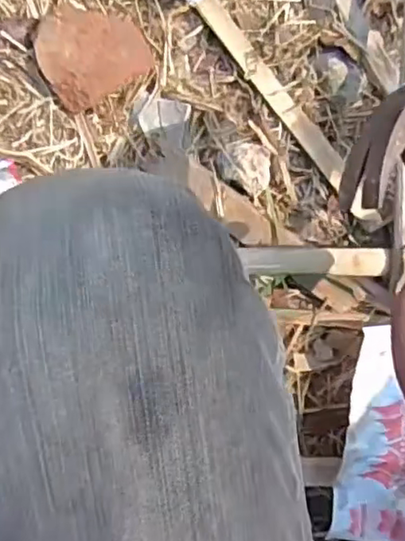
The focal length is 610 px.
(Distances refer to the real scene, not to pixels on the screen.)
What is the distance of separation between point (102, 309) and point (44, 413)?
1.38 inches

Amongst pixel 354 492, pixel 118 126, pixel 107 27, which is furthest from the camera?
pixel 354 492

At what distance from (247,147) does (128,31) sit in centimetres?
13.9

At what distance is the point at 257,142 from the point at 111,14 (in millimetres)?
167

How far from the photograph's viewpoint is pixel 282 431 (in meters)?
0.230

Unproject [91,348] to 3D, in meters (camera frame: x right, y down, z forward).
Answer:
(-0.032, 0.022, 0.173)

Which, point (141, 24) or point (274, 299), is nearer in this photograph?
point (141, 24)

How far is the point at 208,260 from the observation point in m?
0.194

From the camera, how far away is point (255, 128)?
531 millimetres

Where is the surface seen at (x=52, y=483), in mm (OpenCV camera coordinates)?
(-45, 63, 182)

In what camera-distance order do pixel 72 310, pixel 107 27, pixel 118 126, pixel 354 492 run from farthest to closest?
pixel 354 492 → pixel 118 126 → pixel 107 27 → pixel 72 310

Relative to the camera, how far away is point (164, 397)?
0.181m

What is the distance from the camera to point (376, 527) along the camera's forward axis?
592mm

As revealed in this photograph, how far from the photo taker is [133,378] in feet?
0.579

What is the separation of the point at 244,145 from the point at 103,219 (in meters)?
0.357

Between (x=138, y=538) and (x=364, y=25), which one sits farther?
(x=364, y=25)

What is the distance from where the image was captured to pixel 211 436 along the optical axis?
0.192 metres

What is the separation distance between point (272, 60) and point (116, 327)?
0.398 meters

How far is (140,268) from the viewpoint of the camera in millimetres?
178

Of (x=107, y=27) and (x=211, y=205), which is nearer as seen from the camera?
(x=107, y=27)

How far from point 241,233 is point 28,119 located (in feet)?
0.703

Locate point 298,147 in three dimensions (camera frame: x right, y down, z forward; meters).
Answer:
(0.086, -0.109, 0.539)

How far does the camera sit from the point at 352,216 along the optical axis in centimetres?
55.8
